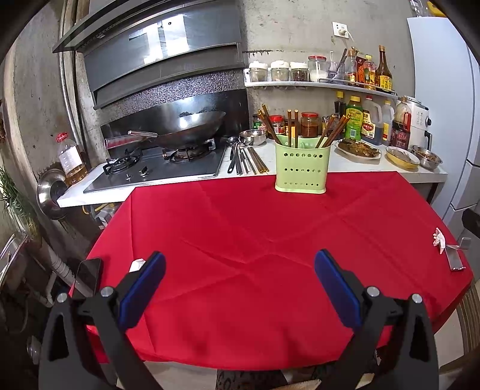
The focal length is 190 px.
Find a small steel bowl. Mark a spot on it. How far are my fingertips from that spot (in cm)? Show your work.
Where the fingertips would meet: at (239, 250), depth: about 13.1 cm
Small steel bowl: at (249, 137), depth: about 77.4 cm
Ahead = object depth - fingertip depth = 77.4 - 13.1 = 64.3 cm
Right of the fingertips: about 4.2 cm
Down from the fingertips: about -31.7 cm
Distance = sqrt(ahead^2 + right^2 + down^2) = sqrt(64.3^2 + 4.2^2 + (-31.7)^2) = 71.8 cm
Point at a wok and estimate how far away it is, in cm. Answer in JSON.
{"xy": [185, 132], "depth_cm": 58.9}
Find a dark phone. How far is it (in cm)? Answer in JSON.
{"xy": [89, 272], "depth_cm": 29.5}
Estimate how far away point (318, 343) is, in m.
0.187
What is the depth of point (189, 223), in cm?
42.8
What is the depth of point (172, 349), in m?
0.198
